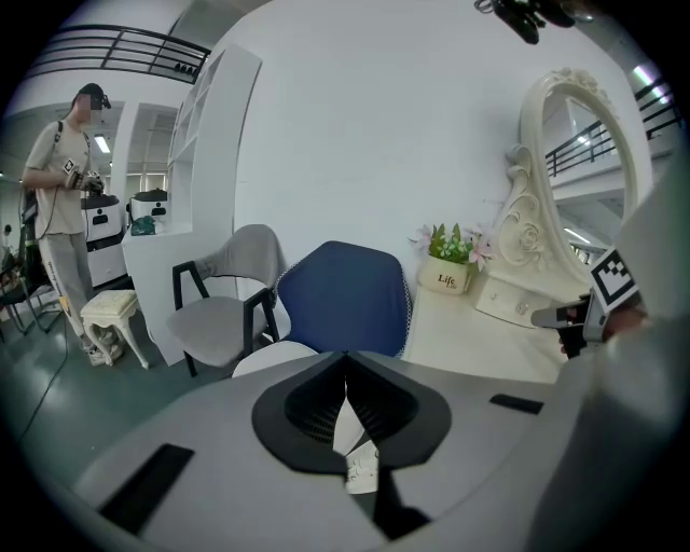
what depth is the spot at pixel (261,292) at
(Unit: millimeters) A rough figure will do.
508 mm from the camera.
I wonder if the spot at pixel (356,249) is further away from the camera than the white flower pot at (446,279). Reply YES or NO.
YES
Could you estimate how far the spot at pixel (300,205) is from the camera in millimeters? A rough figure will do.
603 mm, roughly.
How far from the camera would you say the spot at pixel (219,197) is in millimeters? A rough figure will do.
Roughly 728 mm from the viewpoint.
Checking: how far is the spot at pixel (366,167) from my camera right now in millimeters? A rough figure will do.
Maybe 457 mm.
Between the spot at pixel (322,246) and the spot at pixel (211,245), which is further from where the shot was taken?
My answer is the spot at pixel (211,245).
